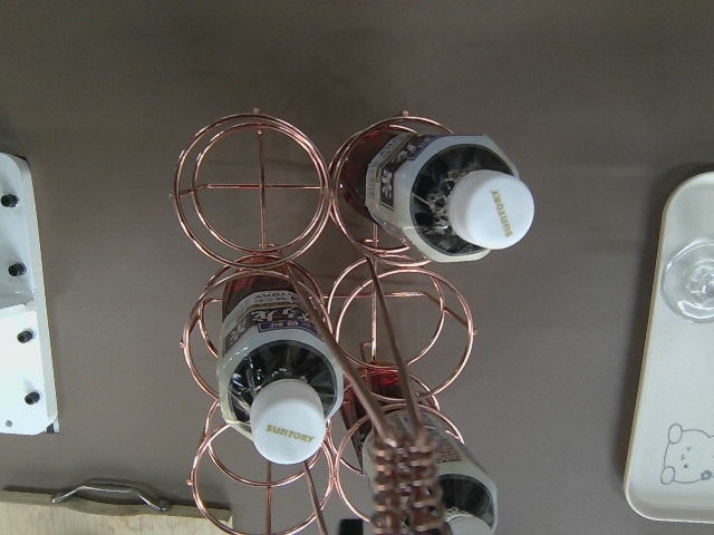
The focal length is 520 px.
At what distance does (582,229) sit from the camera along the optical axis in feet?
1.38

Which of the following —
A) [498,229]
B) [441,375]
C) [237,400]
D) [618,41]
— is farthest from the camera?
[441,375]

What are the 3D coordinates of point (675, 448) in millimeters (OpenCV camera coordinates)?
(280, 157, 455)

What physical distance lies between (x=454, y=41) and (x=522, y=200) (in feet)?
0.79

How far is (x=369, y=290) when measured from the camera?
0.44 metres

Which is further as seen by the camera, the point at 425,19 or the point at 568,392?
the point at 568,392

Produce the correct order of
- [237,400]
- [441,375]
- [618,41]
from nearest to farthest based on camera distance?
[237,400]
[618,41]
[441,375]

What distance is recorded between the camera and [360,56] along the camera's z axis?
40.2cm

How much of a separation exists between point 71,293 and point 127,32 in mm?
228

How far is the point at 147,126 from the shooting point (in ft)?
1.40

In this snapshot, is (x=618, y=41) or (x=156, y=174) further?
(x=156, y=174)

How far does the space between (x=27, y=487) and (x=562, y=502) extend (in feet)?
1.70

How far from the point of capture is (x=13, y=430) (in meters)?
0.49

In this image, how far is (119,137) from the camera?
42.9cm

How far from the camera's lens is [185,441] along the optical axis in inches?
19.21

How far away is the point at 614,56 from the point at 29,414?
0.58 meters

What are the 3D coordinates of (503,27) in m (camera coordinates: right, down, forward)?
(0.110, -0.184, 0.391)

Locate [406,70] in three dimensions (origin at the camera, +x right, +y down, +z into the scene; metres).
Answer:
(0.038, -0.155, 0.402)

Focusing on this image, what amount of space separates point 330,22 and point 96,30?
188 mm

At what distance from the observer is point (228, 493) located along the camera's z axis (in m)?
0.50

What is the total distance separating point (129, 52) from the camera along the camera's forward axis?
0.41m

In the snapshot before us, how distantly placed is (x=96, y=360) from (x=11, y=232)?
132 millimetres
